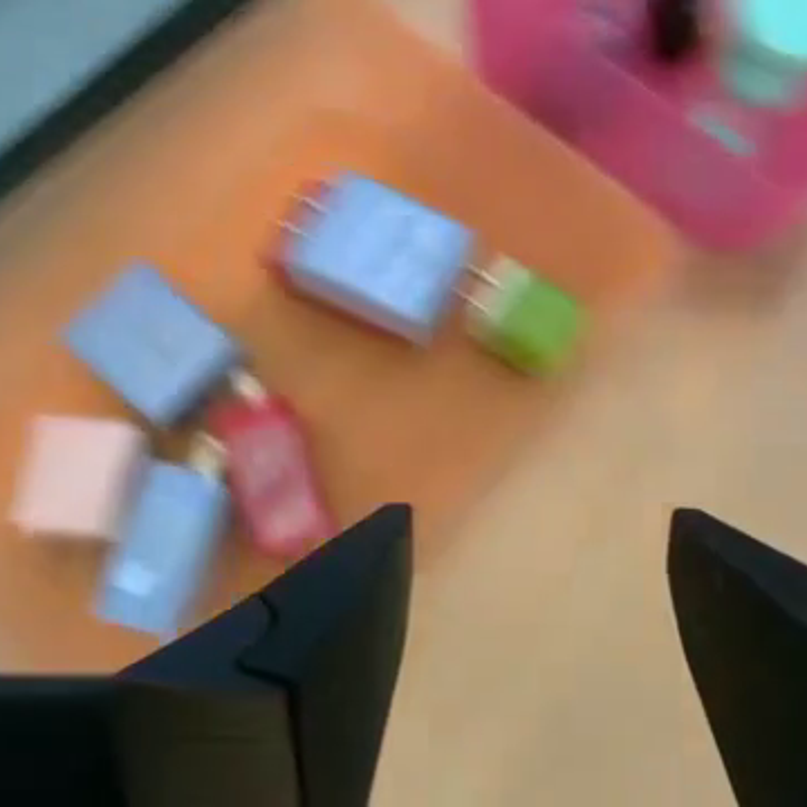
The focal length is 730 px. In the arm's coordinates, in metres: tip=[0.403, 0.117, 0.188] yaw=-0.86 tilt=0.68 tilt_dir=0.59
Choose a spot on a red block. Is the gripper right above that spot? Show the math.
Red block: pixel (267, 469)
Spot straight below the gripper: (452, 610)
Error right in the image ≈ -0.068 m
Error up in the image ≈ 0.045 m
Image right, in the arm's axes = (cos(yaw), sin(yaw)) = (cos(-0.86), sin(-0.86)) = (0.652, -0.758)
Image up, in the arm's axes = (-sin(yaw), cos(yaw)) = (0.758, 0.652)
Move = error right × image right + error up × image up = -0.068 × (0.652, -0.758) + 0.045 × (0.758, 0.652) = (-0.010, 0.081) m
Target = tip + move = (0.403, 0.117) + (-0.010, 0.081) = (0.393, 0.198) m
Distance to move = √((-0.010)² + 0.081²) = 0.082 m
Lined up (within 0.02 m)? 0.082 ≥ 0.02, so no
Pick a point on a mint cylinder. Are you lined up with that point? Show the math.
Mint cylinder: pixel (790, 34)
Spot straight below the gripper: (452, 610)
Error right in the image ≈ 0.112 m
Error up in the image ≈ 0.193 m
Image right, in the arm's axes = (cos(yaw), sin(yaw)) = (cos(-0.86), sin(-0.86)) = (0.652, -0.758)
Image up, in the arm's axes = (-sin(yaw), cos(yaw)) = (0.758, 0.652)
Move = error right × image right + error up × image up = 0.112 × (0.652, -0.758) + 0.193 × (0.758, 0.652) = (0.219, 0.041) m
Target = tip + move = (0.403, 0.117) + (0.219, 0.041) = (0.622, 0.158) m
Distance to move = √(0.219² + 0.041²) = 0.223 m
Lined up (within 0.02 m)? 0.223 ≥ 0.02, so no
